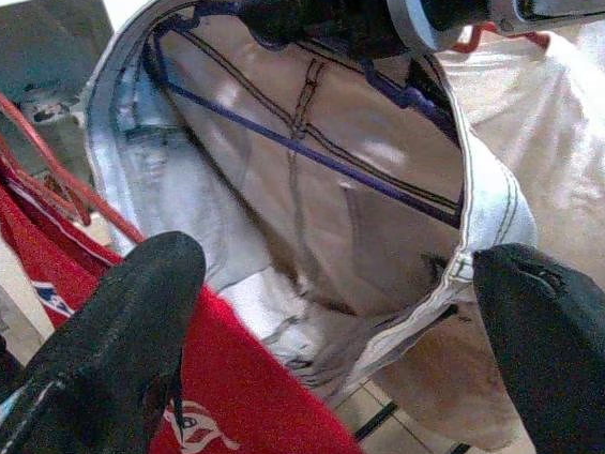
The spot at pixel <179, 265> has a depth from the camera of 3 inches.
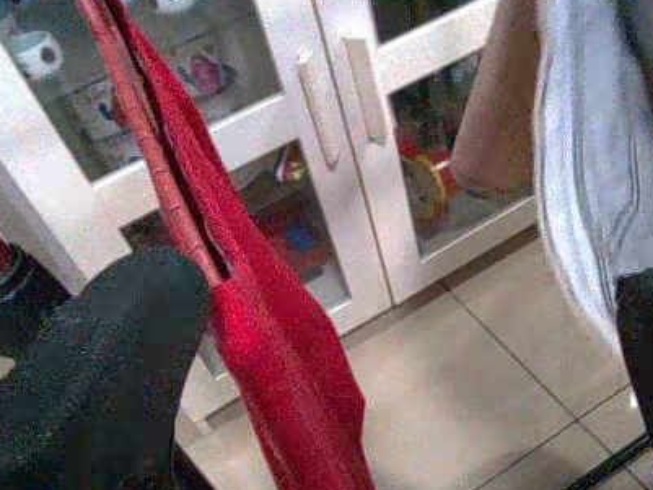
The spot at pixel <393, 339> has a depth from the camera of 41 inches.
